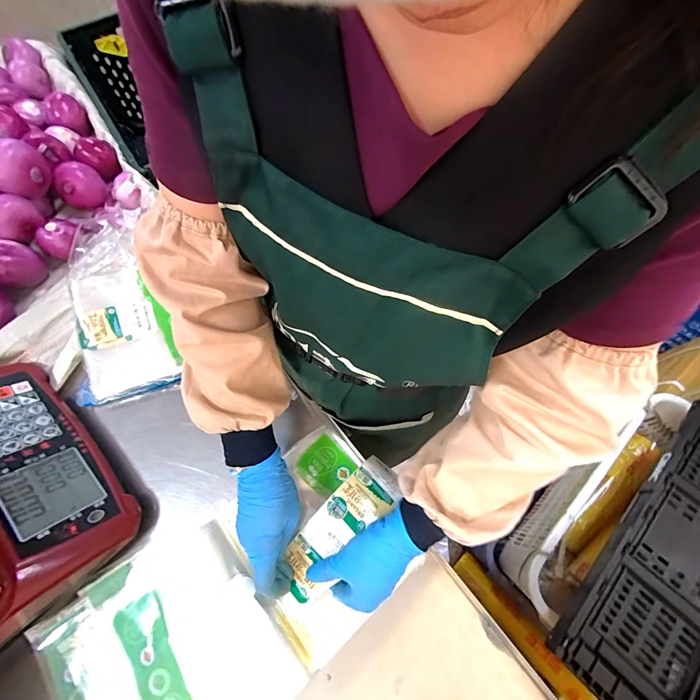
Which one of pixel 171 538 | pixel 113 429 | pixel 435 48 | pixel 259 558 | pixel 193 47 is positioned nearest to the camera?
pixel 435 48

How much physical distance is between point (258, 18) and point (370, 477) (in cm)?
43.8

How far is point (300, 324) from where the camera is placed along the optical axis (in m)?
0.30

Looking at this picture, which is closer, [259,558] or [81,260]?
[259,558]

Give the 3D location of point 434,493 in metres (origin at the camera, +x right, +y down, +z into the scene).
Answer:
(0.085, 0.144, 0.339)

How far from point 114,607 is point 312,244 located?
492mm

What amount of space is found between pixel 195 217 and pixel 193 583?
16.54 inches

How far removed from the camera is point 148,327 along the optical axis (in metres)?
0.55

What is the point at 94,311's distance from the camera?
0.54 m

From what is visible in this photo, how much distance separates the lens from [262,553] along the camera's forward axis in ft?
1.21

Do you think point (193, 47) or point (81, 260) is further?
point (81, 260)

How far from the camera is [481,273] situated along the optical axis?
0.21 m

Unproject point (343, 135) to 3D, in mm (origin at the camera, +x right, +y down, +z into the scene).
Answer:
(-4, -114, 181)

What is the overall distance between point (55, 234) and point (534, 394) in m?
0.75

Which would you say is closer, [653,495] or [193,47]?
[193,47]

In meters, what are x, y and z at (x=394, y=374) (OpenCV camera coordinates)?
(0.039, 0.022, 0.301)

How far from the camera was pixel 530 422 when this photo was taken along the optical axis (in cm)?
30.8

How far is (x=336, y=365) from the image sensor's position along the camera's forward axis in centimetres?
32.0

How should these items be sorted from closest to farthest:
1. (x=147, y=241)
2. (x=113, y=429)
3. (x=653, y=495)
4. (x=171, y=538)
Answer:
(x=147, y=241) < (x=171, y=538) < (x=113, y=429) < (x=653, y=495)

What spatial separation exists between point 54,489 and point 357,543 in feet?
1.24

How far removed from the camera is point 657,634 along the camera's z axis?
0.56 m

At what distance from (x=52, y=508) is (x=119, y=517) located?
0.233ft

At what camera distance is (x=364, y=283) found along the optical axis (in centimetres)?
23.7
